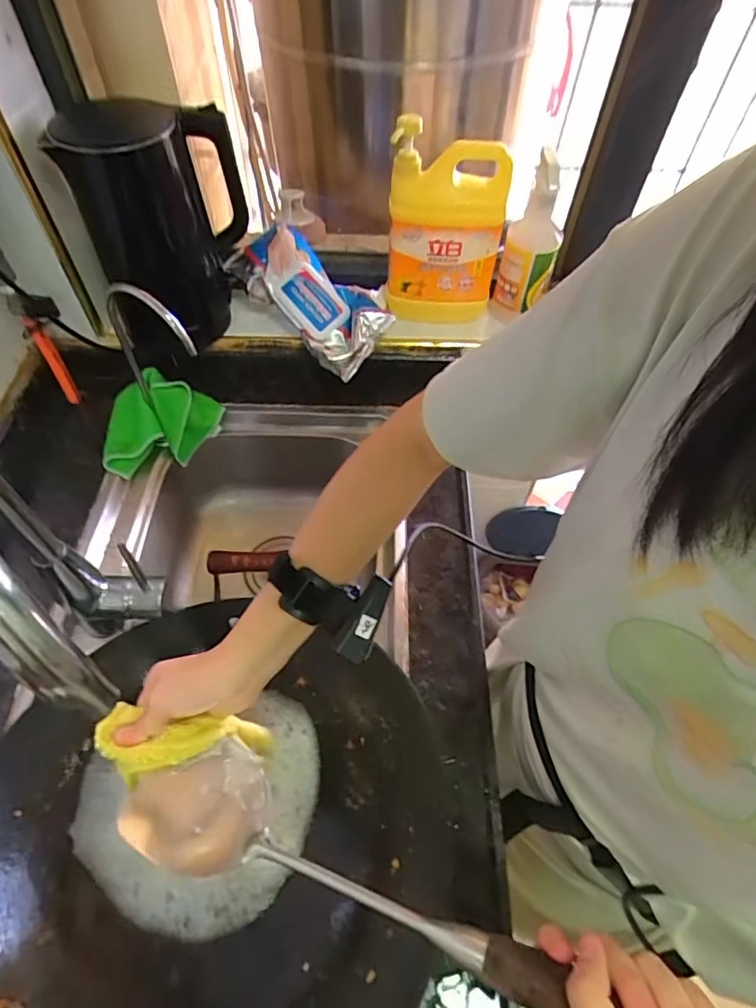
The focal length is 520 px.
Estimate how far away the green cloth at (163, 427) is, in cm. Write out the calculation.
Opposite edges: (177, 381), (130, 480)
True size ~ 15.3 cm
Size in the image = sqrt((177 - 130)**2 + (480 - 381)**2) = 110 px
Distance = focal length * true size / size in the image = 520 * 15.3 / 110 = 72.3 cm
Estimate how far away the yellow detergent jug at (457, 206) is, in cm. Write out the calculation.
Opposite edges: (415, 113), (407, 320)
True size ~ 28.3 cm
Size in the image = sqrt((415 - 407)**2 + (320 - 113)**2) = 207 px
Distance = focal length * true size / size in the image = 520 * 28.3 / 207 = 71.1 cm
